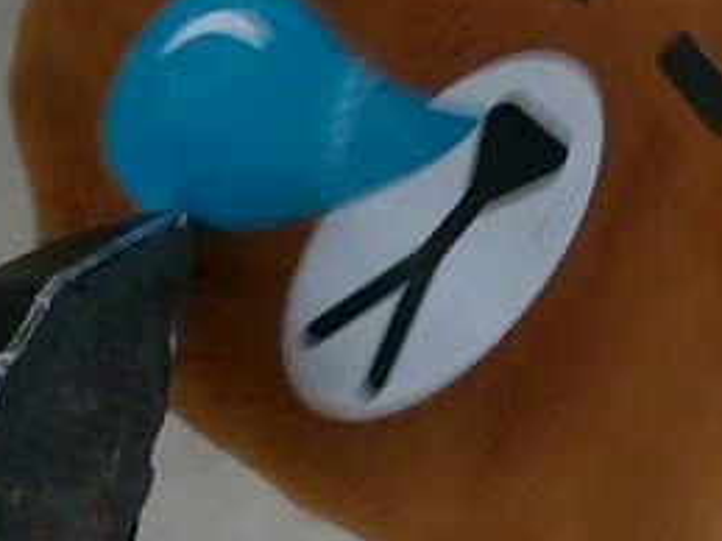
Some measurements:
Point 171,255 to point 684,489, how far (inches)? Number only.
2.2
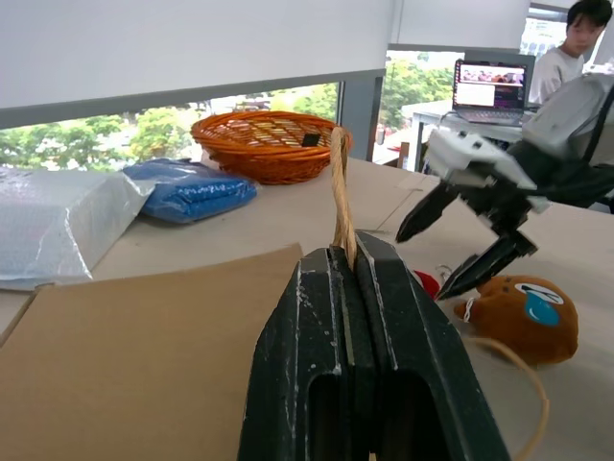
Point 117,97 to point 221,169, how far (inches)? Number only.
9.8
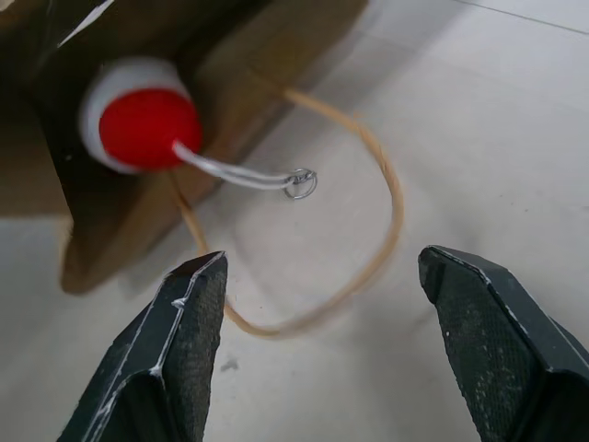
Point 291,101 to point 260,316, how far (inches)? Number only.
4.4
